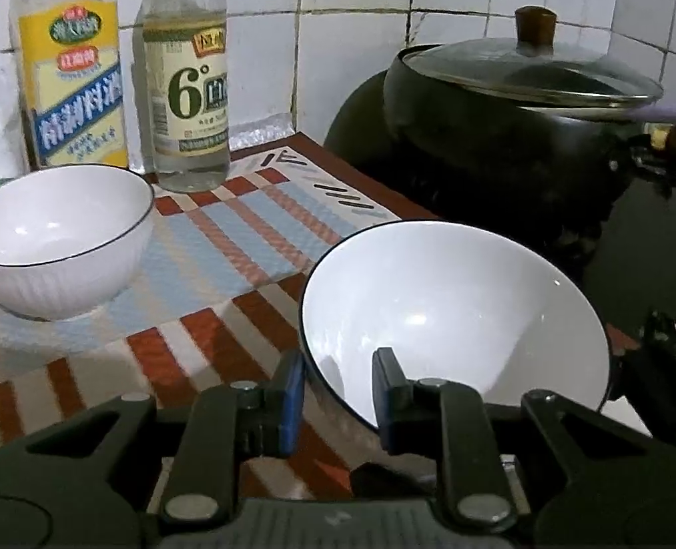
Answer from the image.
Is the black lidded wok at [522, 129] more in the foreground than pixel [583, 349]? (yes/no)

No

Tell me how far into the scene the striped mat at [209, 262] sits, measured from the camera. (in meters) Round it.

The depth is 0.31 m.

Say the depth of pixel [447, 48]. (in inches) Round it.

I'd say 17 in.

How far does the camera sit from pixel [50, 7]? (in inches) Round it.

Its depth is about 10 in.

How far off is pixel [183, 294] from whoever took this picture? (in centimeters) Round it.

Looks like 28 cm.

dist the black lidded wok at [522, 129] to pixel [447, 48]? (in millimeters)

Looks like 135 mm.

